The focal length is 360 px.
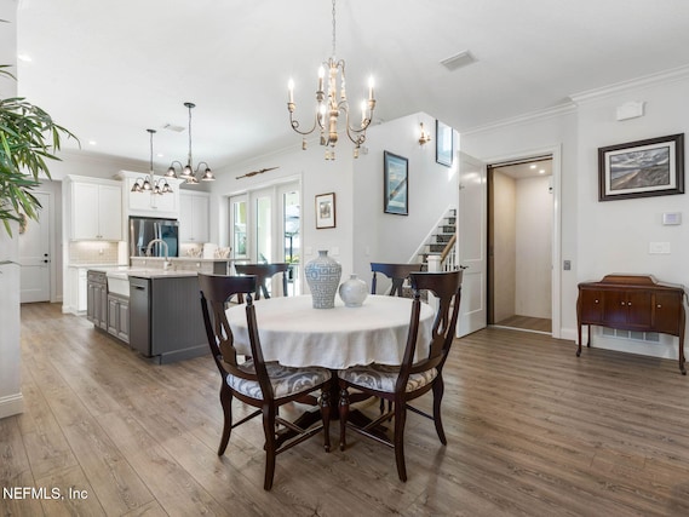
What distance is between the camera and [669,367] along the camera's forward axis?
3296 mm

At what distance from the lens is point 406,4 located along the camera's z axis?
247cm

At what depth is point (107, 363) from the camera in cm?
344

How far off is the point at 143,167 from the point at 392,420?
7.46 m

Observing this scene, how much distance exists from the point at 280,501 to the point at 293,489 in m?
0.09

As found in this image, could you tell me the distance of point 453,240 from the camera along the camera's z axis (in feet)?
17.6

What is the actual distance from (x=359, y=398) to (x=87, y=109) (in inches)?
188

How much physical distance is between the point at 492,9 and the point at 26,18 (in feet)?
11.1

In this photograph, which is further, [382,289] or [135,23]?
[382,289]

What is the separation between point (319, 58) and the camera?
10.6 ft

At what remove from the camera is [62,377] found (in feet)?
10.1

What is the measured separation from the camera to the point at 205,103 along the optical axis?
4.24m

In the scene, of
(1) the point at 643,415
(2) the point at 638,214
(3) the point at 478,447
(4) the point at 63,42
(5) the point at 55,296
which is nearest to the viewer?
(3) the point at 478,447

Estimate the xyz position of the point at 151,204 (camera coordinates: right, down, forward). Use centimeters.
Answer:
(-372, -106, 699)

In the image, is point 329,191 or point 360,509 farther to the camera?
point 329,191

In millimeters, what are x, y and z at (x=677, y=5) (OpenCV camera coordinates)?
(2293, -1744, 2520)

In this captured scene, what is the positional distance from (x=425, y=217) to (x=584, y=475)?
4880 mm

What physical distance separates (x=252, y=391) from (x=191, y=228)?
701cm

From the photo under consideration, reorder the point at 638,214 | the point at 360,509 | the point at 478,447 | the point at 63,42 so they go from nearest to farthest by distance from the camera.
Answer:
the point at 360,509 < the point at 478,447 < the point at 63,42 < the point at 638,214

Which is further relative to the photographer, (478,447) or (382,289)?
(382,289)

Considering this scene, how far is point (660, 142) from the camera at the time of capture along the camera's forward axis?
350cm

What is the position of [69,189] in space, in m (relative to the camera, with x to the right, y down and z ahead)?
(-4.84, -1.22, 6.35)

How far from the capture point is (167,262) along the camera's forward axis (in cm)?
435
